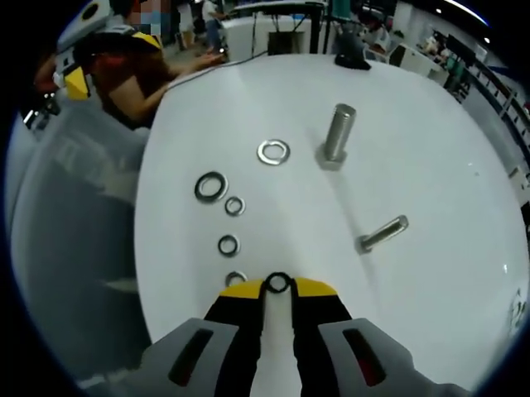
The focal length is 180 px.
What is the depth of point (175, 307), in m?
0.118
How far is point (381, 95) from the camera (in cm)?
25.4
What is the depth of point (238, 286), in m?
0.090
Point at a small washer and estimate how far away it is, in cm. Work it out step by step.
Position in the image: (271, 142)
Edge pixels: (257, 152), (290, 152)
Size in pixels = 290 − 257 = 33 px
Actual size ≈ 3.6 cm
Distance = focal length × actual size / size in pixels = 180 × 3.6 / 33 = 19.6 cm
